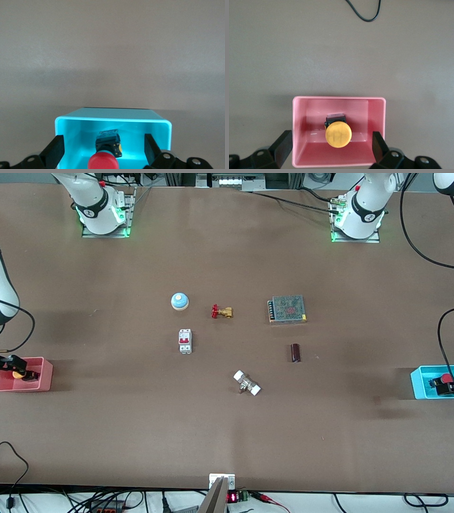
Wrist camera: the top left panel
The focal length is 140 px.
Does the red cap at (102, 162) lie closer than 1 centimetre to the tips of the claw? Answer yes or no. No.
